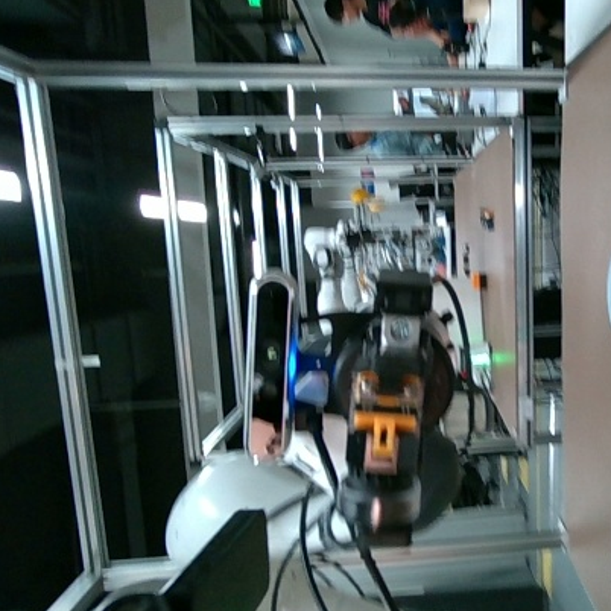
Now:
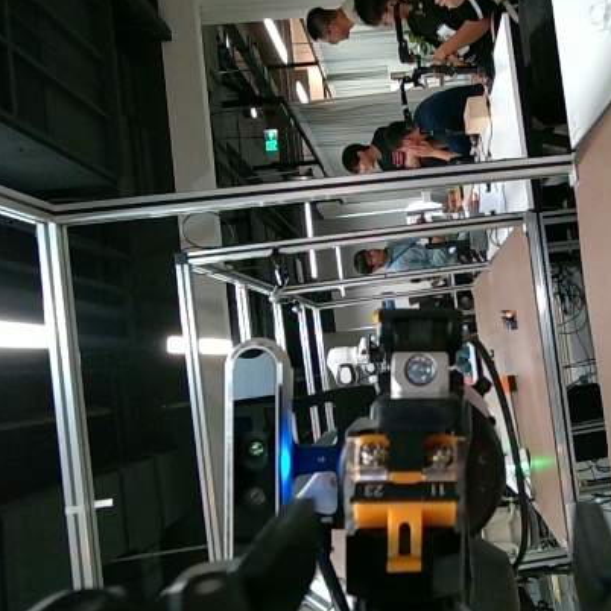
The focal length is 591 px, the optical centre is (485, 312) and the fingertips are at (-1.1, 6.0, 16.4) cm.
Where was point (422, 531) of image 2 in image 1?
[394, 434]
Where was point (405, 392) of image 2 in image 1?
[390, 346]
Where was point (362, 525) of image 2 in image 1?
[359, 427]
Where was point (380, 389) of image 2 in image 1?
[373, 338]
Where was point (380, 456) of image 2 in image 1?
[373, 387]
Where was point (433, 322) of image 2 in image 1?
[412, 294]
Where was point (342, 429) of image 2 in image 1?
[337, 345]
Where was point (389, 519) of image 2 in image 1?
[375, 425]
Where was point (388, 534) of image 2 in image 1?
[374, 434]
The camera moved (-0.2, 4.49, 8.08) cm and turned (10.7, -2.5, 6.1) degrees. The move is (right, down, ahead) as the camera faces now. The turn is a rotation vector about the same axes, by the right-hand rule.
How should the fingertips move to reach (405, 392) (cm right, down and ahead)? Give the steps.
In image 1: (390, 346)
Lens distortion: small
Without the rotation = (390, 346) rotated by (-10.7, 2.5, -6.1) degrees = (424, 467)
Shift in y = 467 - 392 = 75 px
Pixels from centre = 467 - 312 = 155 px
Depth = (focal length * move down - pixels from centre * move ahead) / shift = (591 * 4.49 - 155 * 8.08) / 75 = (2653.59 - 1252.4) / 75 = 1401.19 / 75 = 18.7 cm
Right of the camera = (x - centre x) * depth / focal length = (405 - 485) * 18.7 / 591 = -2.5 cm
Down from the camera = (y - centre y) * depth / focal length = (392 - 312) * 18.7 / 591 = 2.5 cm
From the fingertips = (right, down, depth) - fingertips = (-2.5, 2.5, 18.7) - (-1.1, 6.0, 16.4) = (-1.4, -3.5, 2.3) cm
Between the fingers? no
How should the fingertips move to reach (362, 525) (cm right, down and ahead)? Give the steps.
In image 1: (359, 427)
Lens distortion: small
Without the rotation = (359, 427) rotated by (-10.7, 2.5, -6.1) degrees = (399, 558)
Shift in x = 399 - 362 = 37 px
Pixels from centre = 399 - 485 = -86 px
Depth = (focal length * move right - pixels from centre * move ahead) / shift = (591 * (-0.2) - (-86) * 8.08) / 37 = (-118.2 - (-694.88)) / 37 = 576.68 / 37 = 15.6 cm
Right of the camera = (x - centre x) * depth / focal length = (362 - 485) * 15.6 / 591 = -3.2 cm
Down from the camera = (y - centre y) * depth / focal length = (525 - 312) * 15.6 / 591 = 5.6 cm
From the fingertips = (right, down, depth) - fingertips = (-3.2, 5.6, 15.6) - (-1.1, 6.0, 16.4) = (-2.1, -0.4, -0.8) cm
Between the fingers? maybe
